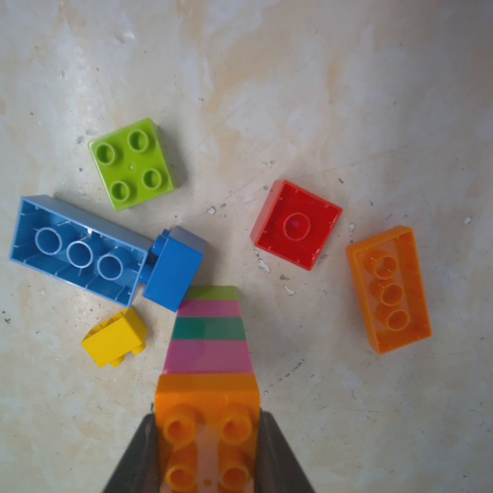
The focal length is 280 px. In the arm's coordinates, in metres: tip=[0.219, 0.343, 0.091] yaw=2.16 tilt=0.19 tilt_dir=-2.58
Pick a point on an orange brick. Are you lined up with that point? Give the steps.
Orange brick: pixel (383, 257)
Spot straight below the gripper: (211, 419)
Gap right in the picture ≈ 0.095 m
Gap up in the picture ≈ 0.035 m
Picture right, in the arm's axes = (cos(yaw), sin(yaw)) = (cos(2.16), sin(2.16)) = (-0.556, 0.831)
Picture up, in the arm's axes = (-sin(yaw), cos(yaw)) = (-0.831, -0.556)
Move = gap right × picture right + gap up × picture up = 0.095 × (-0.556, 0.831) + 0.035 × (-0.831, -0.556) = (-0.082, 0.059) m
Target = tip + move = (0.219, 0.343) + (-0.082, 0.059) = (0.137, 0.402) m
Distance to move = √((-0.082)² + 0.059²) = 0.101 m
Lined up (within 0.02 m)? 0.101 ≥ 0.02, so no
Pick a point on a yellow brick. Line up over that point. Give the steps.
Yellow brick: pixel (118, 337)
Spot straight below the gripper: (211, 419)
Gap right in the picture ≈ -0.054 m
Gap up in the picture ≈ -0.010 m, ignoring height (the point only appears above the landing spot because of the viewpoint)
Picture right, in the arm's axes = (cos(yaw), sin(yaw)) = (cos(2.16), sin(2.16)) = (-0.556, 0.831)
Picture up, in the arm's axes = (-sin(yaw), cos(yaw)) = (-0.831, -0.556)
Move = gap right × picture right + gap up × picture up = -0.054 × (-0.556, 0.831) + (-0.010) × (-0.831, -0.556) = (0.038, -0.039) m
Target = tip + move = (0.219, 0.343) + (0.038, -0.039) = (0.257, 0.304) m
Distance to move = √(0.038² + (-0.039)²) = 0.054 m
Already lined up (within 0.02 m)? 0.054 ≥ 0.02, so no
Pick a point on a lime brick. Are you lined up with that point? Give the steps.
Lime brick: pixel (129, 158)
Spot straight below the gripper: (211, 419)
Gap right in the picture ≈ -0.039 m
Gap up in the picture ≈ 0.082 m
Picture right, in the arm's axes = (cos(yaw), sin(yaw)) = (cos(2.16), sin(2.16)) = (-0.556, 0.831)
Picture up, in the arm's axes = (-sin(yaw), cos(yaw)) = (-0.831, -0.556)
Move = gap right × picture right + gap up × picture up = -0.039 × (-0.556, 0.831) + 0.082 × (-0.831, -0.556) = (-0.046, -0.078) m
Target = tip + move = (0.219, 0.343) + (-0.046, -0.078) = (0.173, 0.265) m
Distance to move = √((-0.046)² + (-0.078)²) = 0.091 m
Lined up (within 0.02 m)? 0.091 ≥ 0.02, so no
